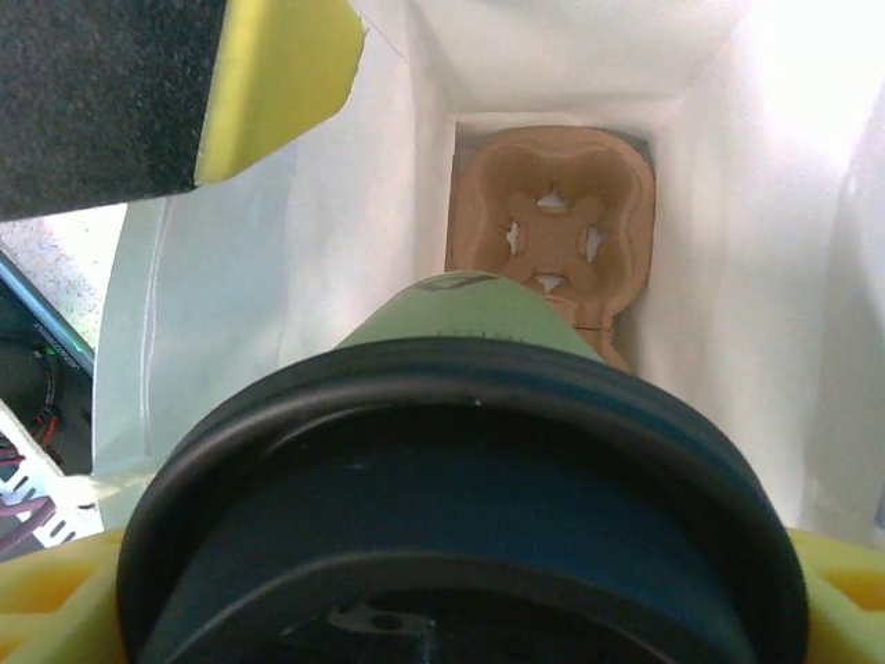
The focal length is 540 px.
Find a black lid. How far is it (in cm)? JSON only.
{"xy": [457, 471], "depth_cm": 5.0}
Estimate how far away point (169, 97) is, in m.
0.068
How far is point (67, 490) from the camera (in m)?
0.389
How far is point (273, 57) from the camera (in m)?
0.075
